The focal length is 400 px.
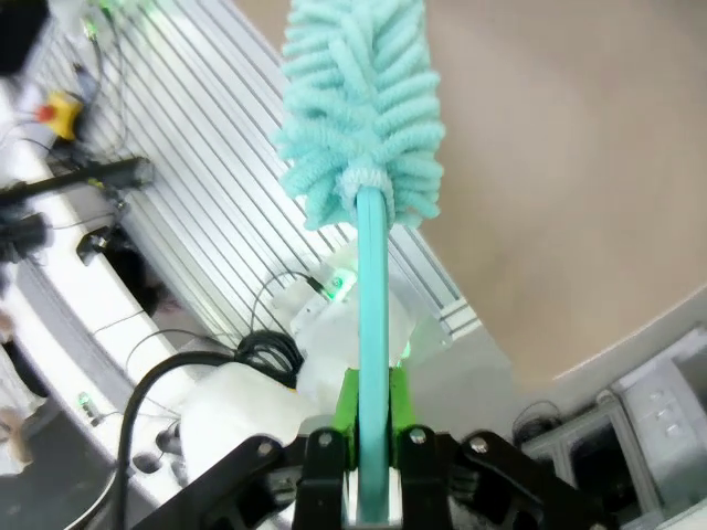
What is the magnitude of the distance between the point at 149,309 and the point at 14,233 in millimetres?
328

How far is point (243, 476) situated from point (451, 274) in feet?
1.317

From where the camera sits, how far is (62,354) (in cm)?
79.2

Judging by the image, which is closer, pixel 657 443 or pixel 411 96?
pixel 411 96

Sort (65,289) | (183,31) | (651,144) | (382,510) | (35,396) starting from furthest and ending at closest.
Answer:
(35,396)
(65,289)
(183,31)
(651,144)
(382,510)

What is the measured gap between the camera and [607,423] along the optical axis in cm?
126.7

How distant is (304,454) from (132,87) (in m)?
0.755

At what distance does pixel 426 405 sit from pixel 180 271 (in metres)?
1.216

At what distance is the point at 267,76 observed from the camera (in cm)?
55.5

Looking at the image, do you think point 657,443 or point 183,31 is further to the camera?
point 657,443

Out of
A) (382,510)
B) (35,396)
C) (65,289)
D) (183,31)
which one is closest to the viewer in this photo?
(382,510)

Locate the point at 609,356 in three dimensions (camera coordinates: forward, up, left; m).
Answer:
(1.331, -0.328, -1.020)

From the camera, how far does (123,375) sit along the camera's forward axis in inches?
29.19

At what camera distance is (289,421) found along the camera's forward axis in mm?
334

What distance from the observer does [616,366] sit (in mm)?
1334

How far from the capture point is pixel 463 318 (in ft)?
2.041

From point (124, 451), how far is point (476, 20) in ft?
2.064

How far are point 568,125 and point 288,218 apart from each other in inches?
17.14

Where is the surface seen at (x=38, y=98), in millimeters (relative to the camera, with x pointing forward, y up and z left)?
(673, 417, 748)

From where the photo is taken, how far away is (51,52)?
0.609 metres

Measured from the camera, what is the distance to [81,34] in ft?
1.722

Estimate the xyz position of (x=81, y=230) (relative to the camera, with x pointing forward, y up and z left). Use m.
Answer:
(0.640, 0.082, 0.517)
